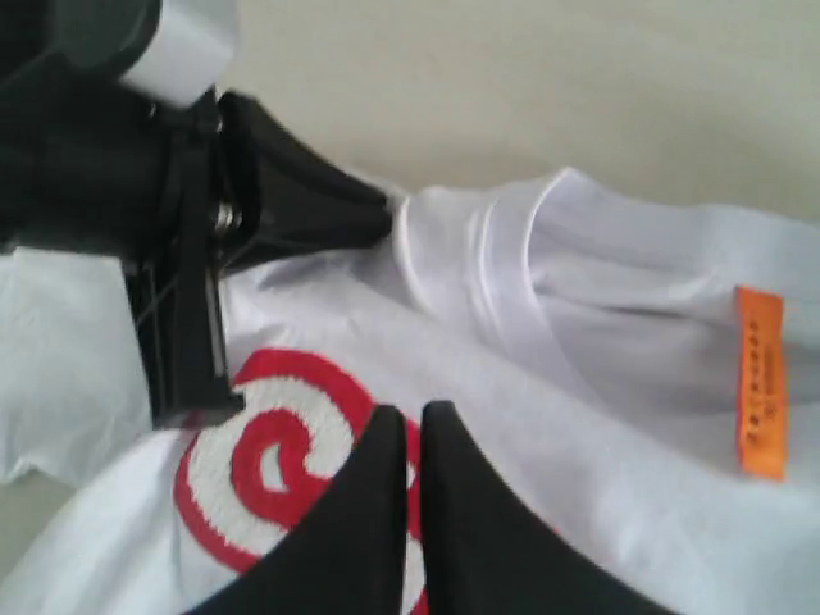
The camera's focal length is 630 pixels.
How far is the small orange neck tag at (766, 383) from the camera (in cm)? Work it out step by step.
True span ≈ 1.3 cm
Endpoints: (739, 383), (786, 383)
Span in pixels = 786 − 739 = 47 px
Depth = focal length × true span / span in pixels = 630 × 1.3 / 47 = 17.4 cm
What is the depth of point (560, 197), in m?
0.229
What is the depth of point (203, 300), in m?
0.172
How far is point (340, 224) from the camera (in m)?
0.215
